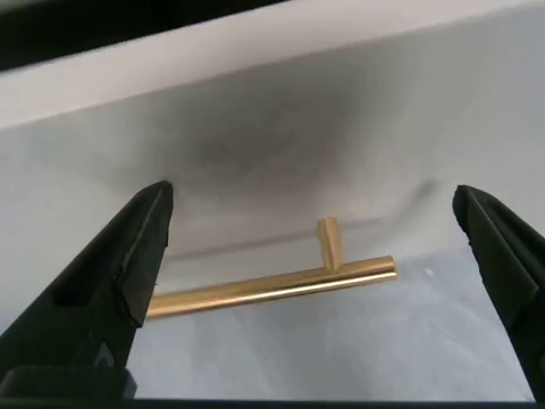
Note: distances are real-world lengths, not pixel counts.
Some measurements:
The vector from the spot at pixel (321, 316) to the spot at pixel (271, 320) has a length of 3in.
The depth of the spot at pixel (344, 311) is 23in.
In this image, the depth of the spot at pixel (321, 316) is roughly 24in.
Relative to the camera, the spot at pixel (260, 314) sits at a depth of 25in.
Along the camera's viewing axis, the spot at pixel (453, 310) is 22in out.
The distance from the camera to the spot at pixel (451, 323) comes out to 22in.
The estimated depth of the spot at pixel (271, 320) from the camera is 24in.
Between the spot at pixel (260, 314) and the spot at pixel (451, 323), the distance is 12in.
